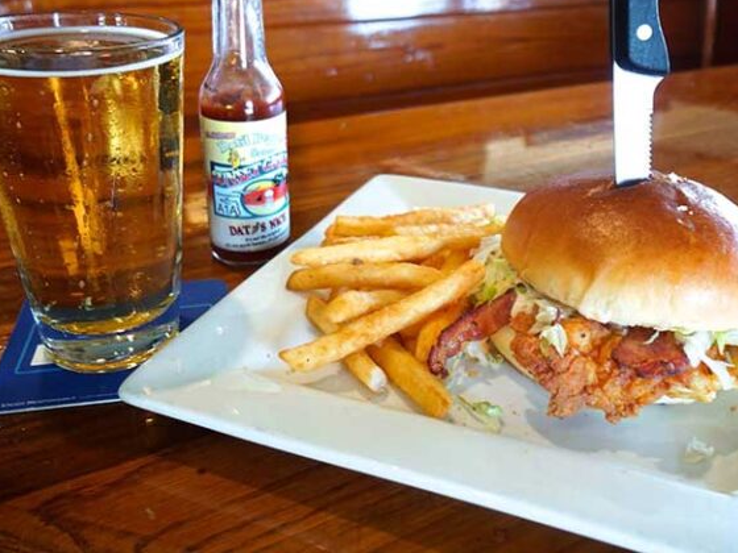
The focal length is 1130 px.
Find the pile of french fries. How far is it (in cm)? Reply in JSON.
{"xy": [390, 294], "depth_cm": 50.0}
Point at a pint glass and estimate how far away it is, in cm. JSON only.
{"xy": [83, 173], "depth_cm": 42.7}
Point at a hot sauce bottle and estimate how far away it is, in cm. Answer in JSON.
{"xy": [243, 121], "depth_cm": 52.6}
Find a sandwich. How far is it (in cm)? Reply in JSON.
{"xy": [631, 296], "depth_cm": 44.3}
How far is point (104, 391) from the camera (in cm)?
44.7
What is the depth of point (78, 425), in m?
0.433
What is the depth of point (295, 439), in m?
0.412
